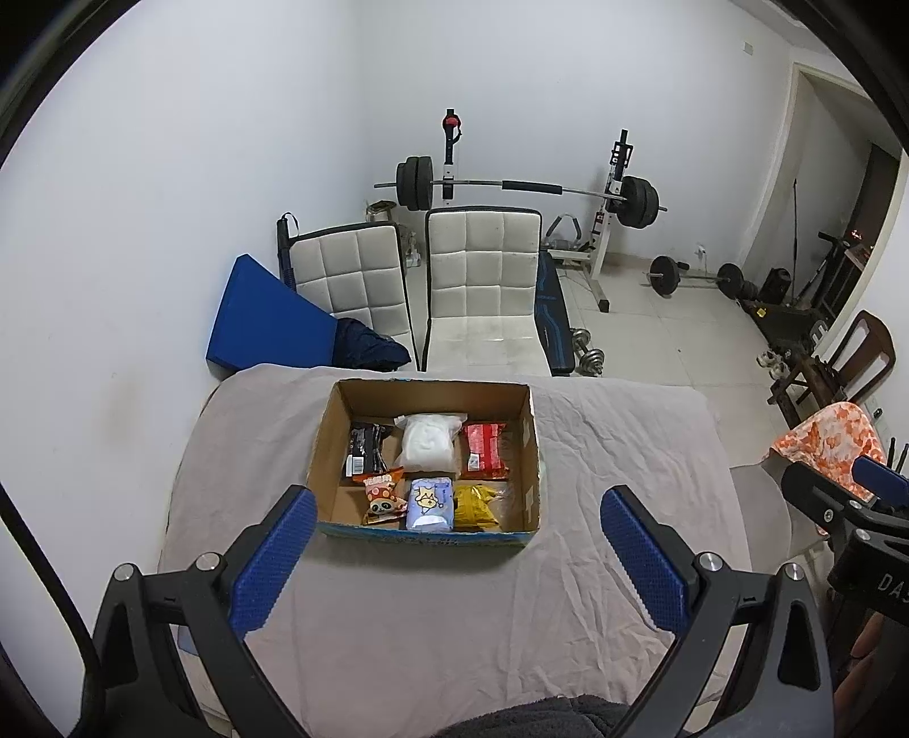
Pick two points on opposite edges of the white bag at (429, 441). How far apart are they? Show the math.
Actual span ≈ 9.9 cm
Opposite edges: (429, 470), (430, 414)
Span in the image = √((430 - 429)² + (470 - 414)²) = 56 px
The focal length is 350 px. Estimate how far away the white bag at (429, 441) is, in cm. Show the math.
Depth = focal length · actual span / span in the image = 350 · 9.9 / 56 = 61.9 cm
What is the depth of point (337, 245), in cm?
102.6
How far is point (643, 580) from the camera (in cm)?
7.8
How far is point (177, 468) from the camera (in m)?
0.56
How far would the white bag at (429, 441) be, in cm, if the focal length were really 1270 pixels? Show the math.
Depth = focal length · actual span / span in the image = 1270 · 9.9 / 56 = 224.5 cm
